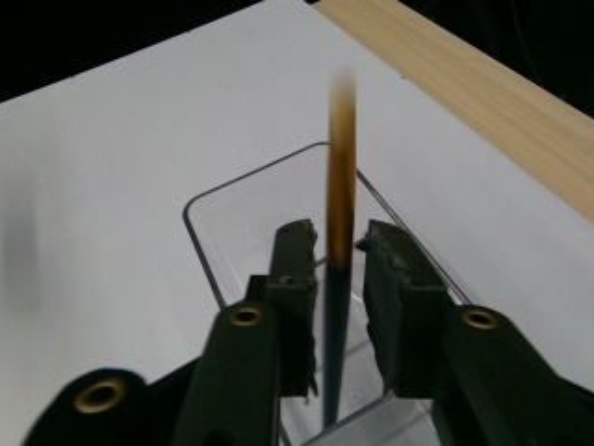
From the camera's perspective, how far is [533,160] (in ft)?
0.968

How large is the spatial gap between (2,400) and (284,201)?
0.642 ft

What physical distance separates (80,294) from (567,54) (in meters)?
1.367

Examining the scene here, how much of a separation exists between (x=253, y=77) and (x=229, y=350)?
33.4 centimetres

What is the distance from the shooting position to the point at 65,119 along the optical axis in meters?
0.357

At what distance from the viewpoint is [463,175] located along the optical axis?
0.870 ft

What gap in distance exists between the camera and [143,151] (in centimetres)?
32.2

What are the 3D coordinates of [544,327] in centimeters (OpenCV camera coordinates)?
(12.5, 5.3, 20.2)

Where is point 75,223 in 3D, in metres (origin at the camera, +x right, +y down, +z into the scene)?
(-0.158, 0.001, 0.287)

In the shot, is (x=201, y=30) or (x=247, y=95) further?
(x=201, y=30)

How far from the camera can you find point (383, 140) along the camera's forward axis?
11.53 inches

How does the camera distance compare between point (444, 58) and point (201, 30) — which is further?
point (201, 30)

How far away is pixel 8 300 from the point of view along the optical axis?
25.7cm

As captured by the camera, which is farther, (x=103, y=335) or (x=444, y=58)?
(x=444, y=58)

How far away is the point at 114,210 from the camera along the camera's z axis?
0.948 feet

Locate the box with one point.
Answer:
(201, 244)

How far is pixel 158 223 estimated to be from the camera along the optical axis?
27.6 cm

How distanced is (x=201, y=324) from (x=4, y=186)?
218 millimetres
